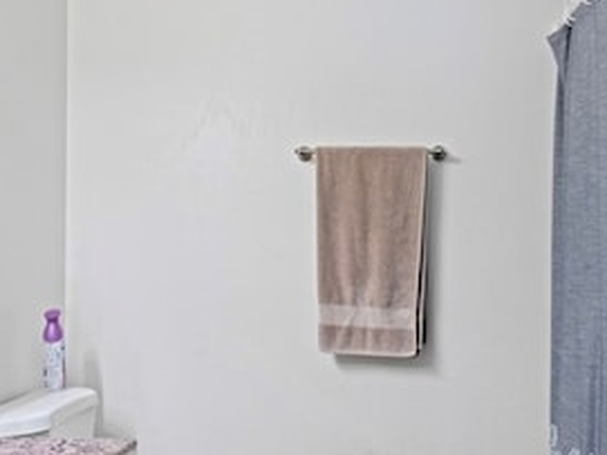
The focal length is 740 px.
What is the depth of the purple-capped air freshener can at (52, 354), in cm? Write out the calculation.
Endpoints: (52, 308), (55, 391)
Actual size ≈ 24.3 cm
Size in the image = sqrt((55 - 52)^2 + (391 - 308)^2) = 83 px
Distance from the camera = focal length * actual size / size in the image = 740 * 24.3 / 83 = 216.7 cm
